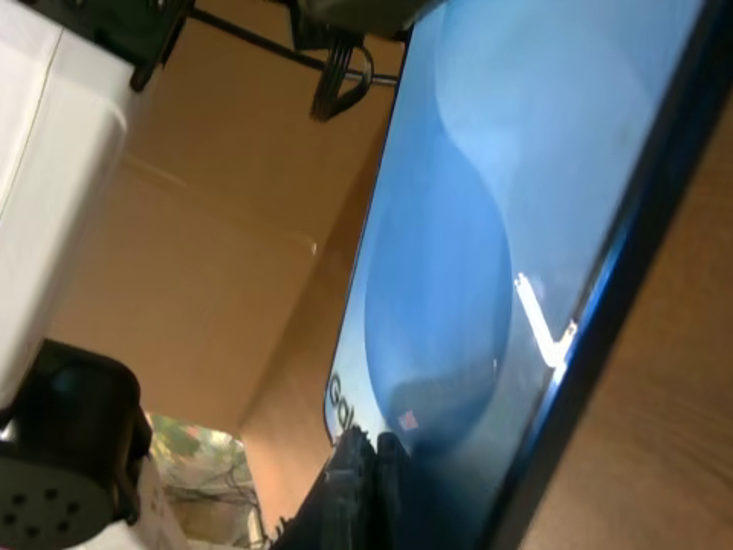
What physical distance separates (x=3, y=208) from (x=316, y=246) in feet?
2.452

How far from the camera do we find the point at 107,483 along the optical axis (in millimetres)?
253

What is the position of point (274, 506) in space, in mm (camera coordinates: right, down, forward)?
(-131, 329, 707)

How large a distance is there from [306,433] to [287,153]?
475mm

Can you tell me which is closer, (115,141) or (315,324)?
(115,141)

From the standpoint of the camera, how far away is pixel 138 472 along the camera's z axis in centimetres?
30.3

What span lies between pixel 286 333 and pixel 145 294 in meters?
0.253

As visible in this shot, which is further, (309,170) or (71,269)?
(309,170)

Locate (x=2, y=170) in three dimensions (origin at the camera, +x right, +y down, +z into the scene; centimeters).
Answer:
(-13.7, -4.0, 18.8)

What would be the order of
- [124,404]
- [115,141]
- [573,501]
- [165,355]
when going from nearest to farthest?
[115,141]
[124,404]
[573,501]
[165,355]

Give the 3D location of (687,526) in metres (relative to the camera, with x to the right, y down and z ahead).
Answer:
(0.181, 0.141, 0.272)

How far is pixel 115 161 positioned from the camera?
208 mm

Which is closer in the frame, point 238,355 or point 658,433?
point 658,433

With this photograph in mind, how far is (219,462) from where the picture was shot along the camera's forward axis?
243.1 centimetres

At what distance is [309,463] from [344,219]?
1.392ft

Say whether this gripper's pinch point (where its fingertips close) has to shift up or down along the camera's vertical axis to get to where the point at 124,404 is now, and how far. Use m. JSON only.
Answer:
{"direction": "down", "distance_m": 0.040}

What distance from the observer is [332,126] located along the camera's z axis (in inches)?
35.15

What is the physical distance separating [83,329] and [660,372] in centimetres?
84.5

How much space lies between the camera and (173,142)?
2.661 ft

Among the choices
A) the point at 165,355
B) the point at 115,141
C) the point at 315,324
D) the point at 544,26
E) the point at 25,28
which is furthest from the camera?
the point at 165,355

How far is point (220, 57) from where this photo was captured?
0.798 m

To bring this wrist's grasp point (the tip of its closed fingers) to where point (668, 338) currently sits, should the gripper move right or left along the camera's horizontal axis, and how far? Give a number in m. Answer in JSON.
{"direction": "right", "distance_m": 0.198}

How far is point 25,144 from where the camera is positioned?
0.186 meters

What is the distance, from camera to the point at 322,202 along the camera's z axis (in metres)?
0.924

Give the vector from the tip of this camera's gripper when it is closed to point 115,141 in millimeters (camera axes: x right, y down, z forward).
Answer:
(-100, -87, 100)

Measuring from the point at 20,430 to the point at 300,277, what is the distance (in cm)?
70.6

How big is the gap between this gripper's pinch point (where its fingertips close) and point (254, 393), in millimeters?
909
